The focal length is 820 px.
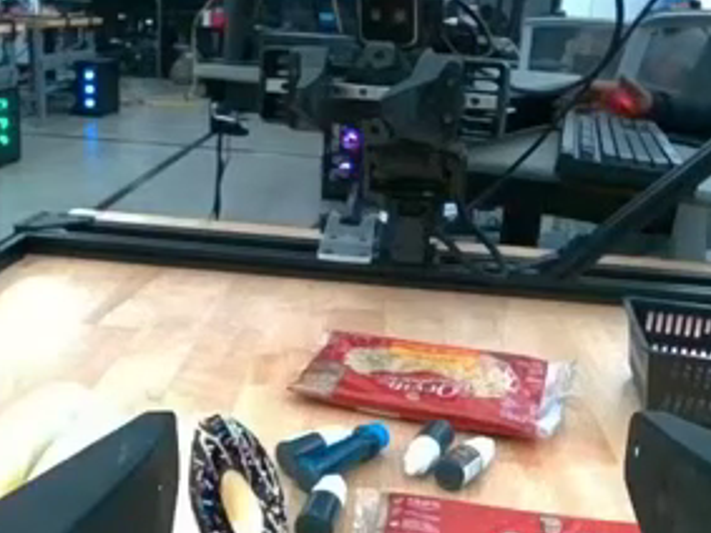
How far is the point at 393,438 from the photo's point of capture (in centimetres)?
48.5

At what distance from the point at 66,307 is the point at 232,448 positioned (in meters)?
0.35

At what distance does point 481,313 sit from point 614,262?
0.19 m

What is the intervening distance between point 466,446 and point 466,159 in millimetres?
343

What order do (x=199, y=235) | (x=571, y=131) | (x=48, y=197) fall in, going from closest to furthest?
1. (x=199, y=235)
2. (x=571, y=131)
3. (x=48, y=197)

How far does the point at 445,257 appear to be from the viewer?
0.80 m

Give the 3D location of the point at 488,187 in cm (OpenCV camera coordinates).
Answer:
(15.9, -9.5, 99.2)

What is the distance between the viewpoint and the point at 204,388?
1.730ft

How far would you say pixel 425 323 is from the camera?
0.67m

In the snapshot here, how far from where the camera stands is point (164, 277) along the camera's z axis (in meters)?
0.73

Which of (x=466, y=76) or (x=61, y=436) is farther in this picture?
(x=466, y=76)

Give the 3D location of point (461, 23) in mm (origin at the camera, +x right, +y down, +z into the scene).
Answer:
(78, -181, 618)

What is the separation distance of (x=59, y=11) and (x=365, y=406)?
16.896 ft

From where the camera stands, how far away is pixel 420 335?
0.65 metres

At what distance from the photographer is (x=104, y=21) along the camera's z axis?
16.887 feet

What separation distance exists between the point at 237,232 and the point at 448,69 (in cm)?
35.5

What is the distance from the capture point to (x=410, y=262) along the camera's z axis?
2.520ft

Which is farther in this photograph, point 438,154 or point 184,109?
point 184,109

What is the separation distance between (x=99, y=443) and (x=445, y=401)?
43.1 cm

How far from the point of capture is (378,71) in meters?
0.59

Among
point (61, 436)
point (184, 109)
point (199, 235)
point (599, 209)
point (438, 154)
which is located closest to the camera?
point (61, 436)

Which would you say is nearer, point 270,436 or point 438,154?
point 270,436

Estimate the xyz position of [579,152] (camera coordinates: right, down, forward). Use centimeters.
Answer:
(25.9, -13.3, 96.3)
